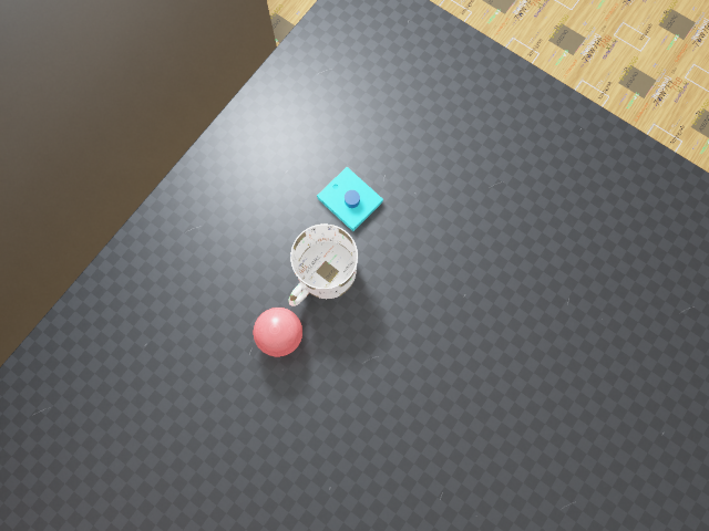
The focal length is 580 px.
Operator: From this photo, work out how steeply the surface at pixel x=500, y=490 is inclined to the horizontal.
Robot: around 0 deg
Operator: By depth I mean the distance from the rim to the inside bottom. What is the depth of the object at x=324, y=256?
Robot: around 76 mm
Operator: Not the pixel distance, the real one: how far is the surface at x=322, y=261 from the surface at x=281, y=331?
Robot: around 132 mm
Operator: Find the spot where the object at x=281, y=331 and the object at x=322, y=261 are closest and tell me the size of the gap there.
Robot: around 7 mm
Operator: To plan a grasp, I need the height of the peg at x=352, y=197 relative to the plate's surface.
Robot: around 16 mm
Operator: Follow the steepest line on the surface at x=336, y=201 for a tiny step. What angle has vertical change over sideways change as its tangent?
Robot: around 1 deg
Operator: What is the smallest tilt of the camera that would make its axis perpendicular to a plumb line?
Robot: around 76 deg
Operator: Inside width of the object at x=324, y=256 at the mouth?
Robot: around 86 mm
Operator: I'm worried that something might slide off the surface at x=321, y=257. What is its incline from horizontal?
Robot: around 0 deg
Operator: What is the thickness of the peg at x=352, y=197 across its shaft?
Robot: around 23 mm
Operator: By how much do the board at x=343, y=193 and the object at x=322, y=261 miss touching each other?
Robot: around 28 mm
